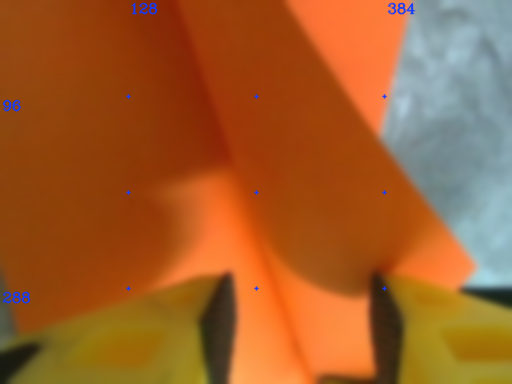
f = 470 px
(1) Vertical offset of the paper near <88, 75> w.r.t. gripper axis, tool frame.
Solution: 4.8 cm up
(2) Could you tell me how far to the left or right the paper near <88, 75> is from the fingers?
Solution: 3.3 cm left
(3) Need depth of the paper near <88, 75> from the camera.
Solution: Around 7.0 cm
